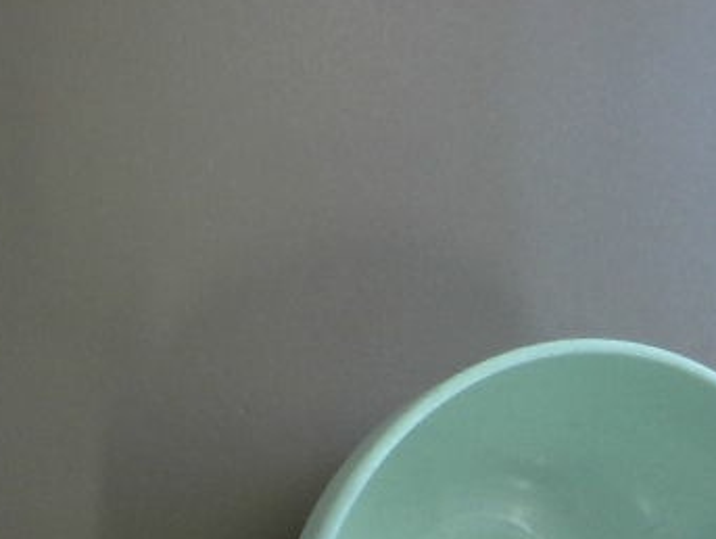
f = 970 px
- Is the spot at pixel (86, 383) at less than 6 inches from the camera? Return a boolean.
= False
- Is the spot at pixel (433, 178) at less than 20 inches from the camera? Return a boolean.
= True
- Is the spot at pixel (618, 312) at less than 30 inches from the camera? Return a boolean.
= True
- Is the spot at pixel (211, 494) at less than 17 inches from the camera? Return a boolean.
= True
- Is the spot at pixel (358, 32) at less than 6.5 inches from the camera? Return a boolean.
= False
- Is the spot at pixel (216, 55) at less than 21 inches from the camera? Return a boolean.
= True
